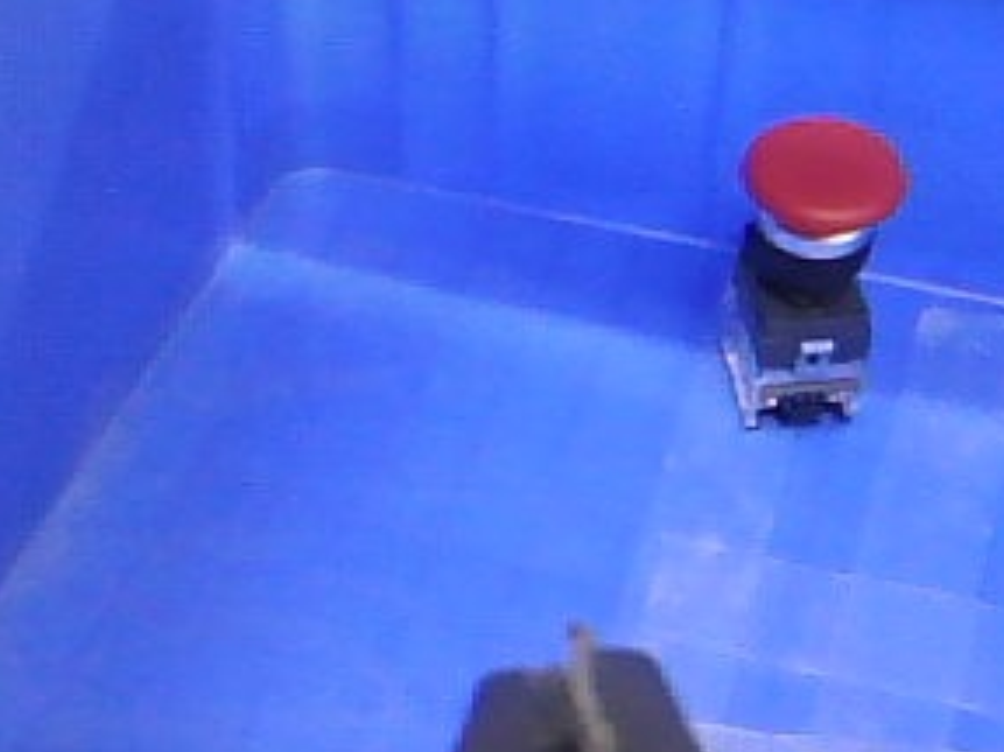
(1) Would rotating the camera to the left push the blue crate located at (x=110, y=341) further from the centre of view?
A) no
B) yes
Solution: A)
(2) Would a person facing the camera need to reach to their right to get the red button located at (x=823, y=176)?
A) yes
B) no
Solution: B)
(3) To keep a napkin apart from the red button located at (x=823, y=176), which side of the photo, left or right, should it be placed on?
A) left
B) right
Solution: A)
